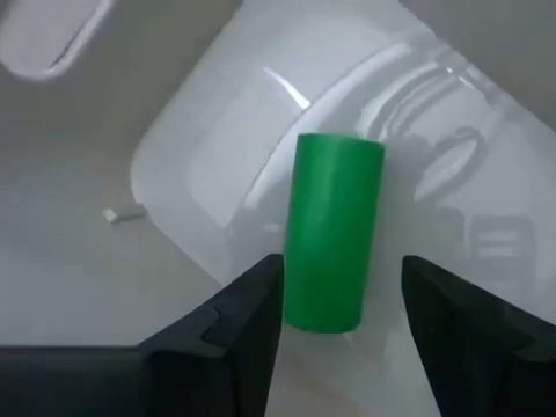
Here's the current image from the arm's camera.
depth gap the tray located at <202, 198> vs the green cylinder located at <333, 232>	36 mm
the tray located at <202, 198> → the green cylinder located at <333, 232> length	61 mm
line length the spot at pixel <156, 395> to the spot at pixel <92, 130>	114 mm
straight-line distance the spot at pixel <167, 143> to the spot at pixel <148, 55>	37 mm
depth of the spot at pixel <480, 242>	131 mm
the spot at pixel <529, 105> observed depth	120 mm
sensor-to-spot at pixel <156, 395> distance	39 mm
